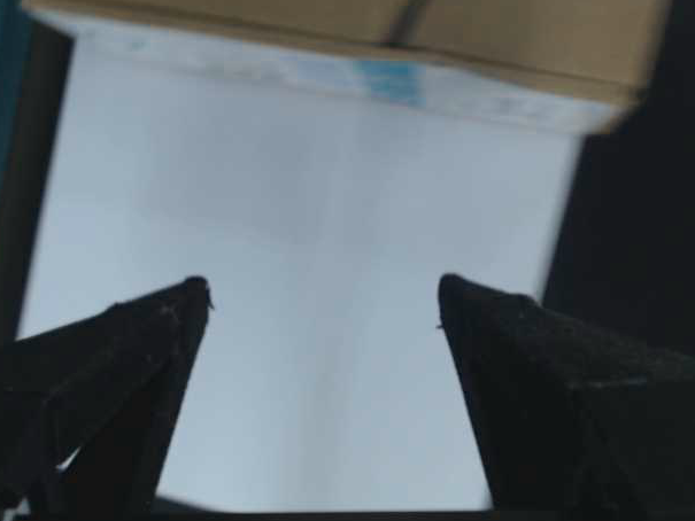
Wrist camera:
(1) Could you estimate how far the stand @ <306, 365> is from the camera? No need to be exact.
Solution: roughly 33 cm
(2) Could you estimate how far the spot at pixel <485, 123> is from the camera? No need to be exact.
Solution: roughly 32 cm
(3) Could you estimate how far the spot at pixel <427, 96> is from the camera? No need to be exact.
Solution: roughly 28 cm
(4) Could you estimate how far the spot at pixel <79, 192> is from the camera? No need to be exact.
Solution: roughly 34 cm
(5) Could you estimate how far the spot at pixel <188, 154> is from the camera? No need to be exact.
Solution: roughly 34 cm
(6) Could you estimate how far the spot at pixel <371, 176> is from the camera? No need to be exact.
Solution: roughly 32 cm
